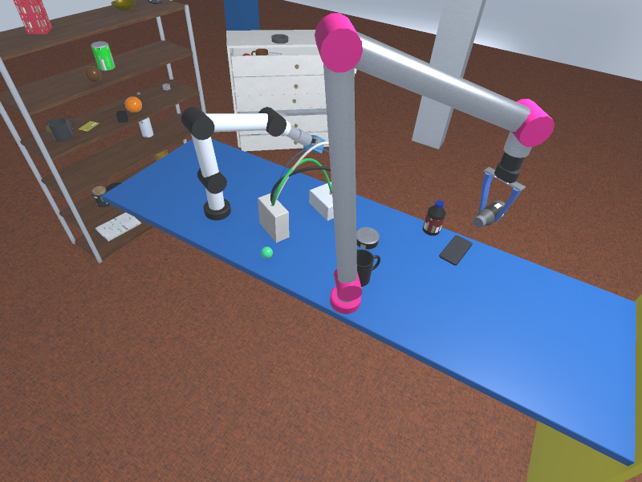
**Estimate depth: point (324, 297). (Unit: metres)**
1.25 m from the camera.

**What's the distance from my viewpoint to the phone located at (456, 250)? (Unit: metres)**
Roughly 1.42 m.

**Which is more close to camera, the bottle located at (489, 214) or point (438, 210)?**
the bottle located at (489, 214)

